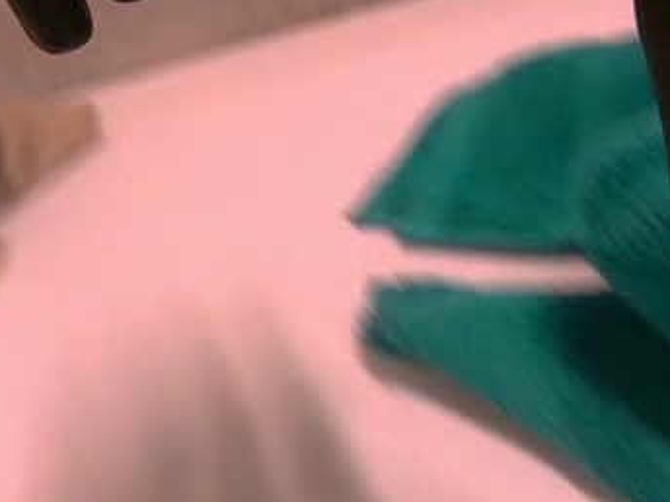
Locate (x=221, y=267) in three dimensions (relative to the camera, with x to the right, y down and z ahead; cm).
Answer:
(-5.2, 0.7, 35.4)

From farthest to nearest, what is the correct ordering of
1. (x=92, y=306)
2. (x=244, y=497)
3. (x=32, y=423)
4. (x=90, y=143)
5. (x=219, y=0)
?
(x=219, y=0), (x=90, y=143), (x=92, y=306), (x=32, y=423), (x=244, y=497)

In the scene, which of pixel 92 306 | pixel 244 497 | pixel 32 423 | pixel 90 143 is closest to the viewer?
pixel 244 497

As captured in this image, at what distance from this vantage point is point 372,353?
0.279 m

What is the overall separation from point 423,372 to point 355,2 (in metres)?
0.600

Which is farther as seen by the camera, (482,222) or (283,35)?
(283,35)

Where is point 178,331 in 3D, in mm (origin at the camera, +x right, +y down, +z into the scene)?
(-64, 33, 316)

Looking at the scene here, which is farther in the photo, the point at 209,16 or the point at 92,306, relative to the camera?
the point at 209,16

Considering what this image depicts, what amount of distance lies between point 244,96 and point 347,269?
29.2 centimetres

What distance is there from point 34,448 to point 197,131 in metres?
0.297

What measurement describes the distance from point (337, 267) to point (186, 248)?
86 mm

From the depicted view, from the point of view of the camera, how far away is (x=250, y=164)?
45.6 cm

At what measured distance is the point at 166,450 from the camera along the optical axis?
25.9 centimetres

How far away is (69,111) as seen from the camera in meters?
0.533

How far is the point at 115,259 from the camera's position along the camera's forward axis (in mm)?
381

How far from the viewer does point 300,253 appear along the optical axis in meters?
0.350

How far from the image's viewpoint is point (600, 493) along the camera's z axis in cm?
21.2

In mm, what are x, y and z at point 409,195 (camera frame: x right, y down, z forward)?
(36, -27, 365)

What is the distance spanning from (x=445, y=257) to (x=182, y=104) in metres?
0.341

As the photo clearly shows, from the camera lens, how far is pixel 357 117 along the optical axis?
485 millimetres

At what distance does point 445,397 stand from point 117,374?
0.421ft

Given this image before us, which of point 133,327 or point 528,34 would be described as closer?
point 133,327

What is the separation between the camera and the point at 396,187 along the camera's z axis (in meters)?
0.375
